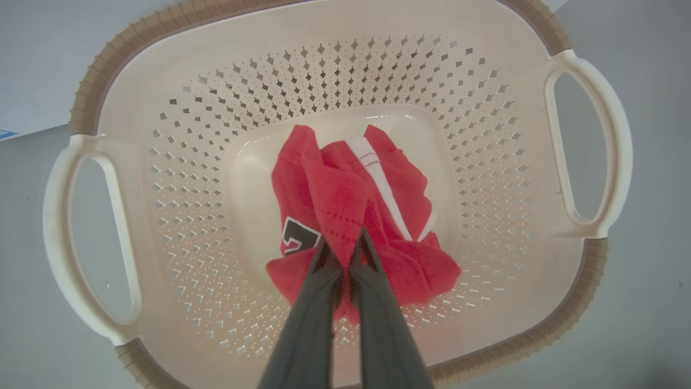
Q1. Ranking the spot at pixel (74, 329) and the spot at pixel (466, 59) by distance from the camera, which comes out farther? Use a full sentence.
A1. Ranking the spot at pixel (74, 329) and the spot at pixel (466, 59) by depth, the farther comes out as the spot at pixel (74, 329).

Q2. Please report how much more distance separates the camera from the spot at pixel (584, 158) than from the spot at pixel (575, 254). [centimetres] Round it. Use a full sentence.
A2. The depth of the spot at pixel (584, 158) minus the depth of the spot at pixel (575, 254) comes out to 18 centimetres.

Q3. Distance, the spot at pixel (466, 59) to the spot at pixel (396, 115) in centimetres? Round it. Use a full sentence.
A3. A straight line from the spot at pixel (466, 59) to the spot at pixel (396, 115) would be 10 centimetres long.

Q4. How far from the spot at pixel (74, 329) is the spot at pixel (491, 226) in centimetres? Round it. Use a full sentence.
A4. The 3D distance between the spot at pixel (491, 226) and the spot at pixel (74, 329) comes to 43 centimetres.

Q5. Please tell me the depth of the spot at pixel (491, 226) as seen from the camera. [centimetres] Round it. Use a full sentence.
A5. The spot at pixel (491, 226) lies at roughly 20 centimetres from the camera.

